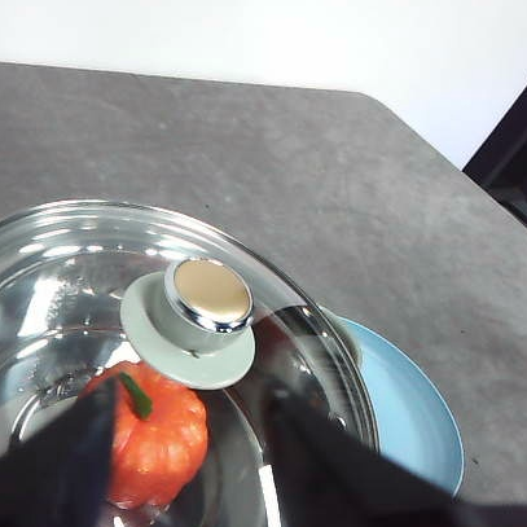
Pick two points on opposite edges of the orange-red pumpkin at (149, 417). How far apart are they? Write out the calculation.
Physical size: about 8.4 cm
Edge pixels: (138, 363), (168, 504)
Size in the image = sqrt((168 - 138)^2 + (504 - 363)^2) = 144 px
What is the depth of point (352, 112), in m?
1.054
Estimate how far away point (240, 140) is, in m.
0.817
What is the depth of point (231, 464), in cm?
39.1
